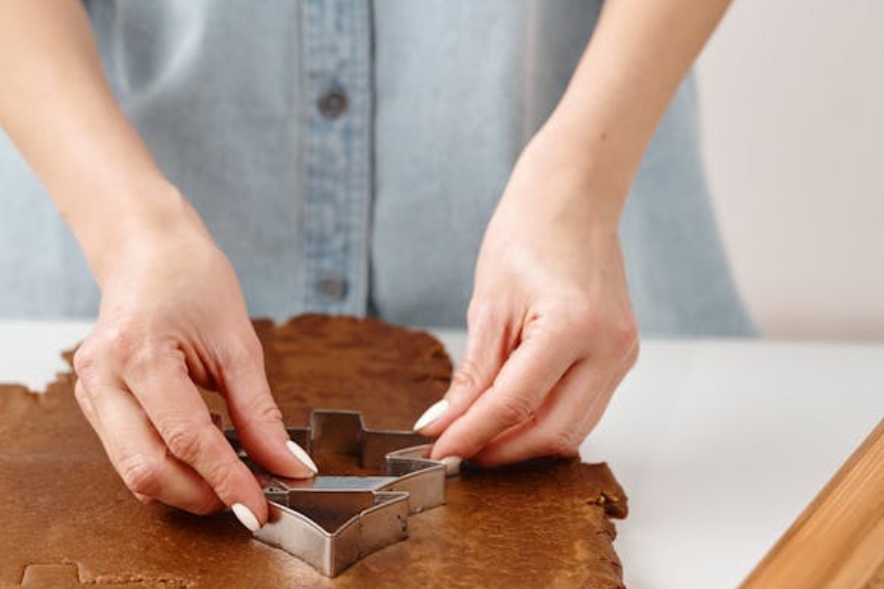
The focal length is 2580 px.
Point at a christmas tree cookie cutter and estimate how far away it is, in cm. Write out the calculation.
Pixel: (347, 498)
Endpoints: (256, 534), (428, 457)
Size in pixels = √((428 − 256)² + (534 − 457)²) = 188 px
True size ≈ 7.6 cm
Depth = focal length × true size / size in pixels = 2580 × 7.6 / 188 = 104.3 cm
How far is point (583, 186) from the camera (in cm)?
114.1
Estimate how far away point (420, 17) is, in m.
1.349
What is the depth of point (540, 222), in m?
1.121
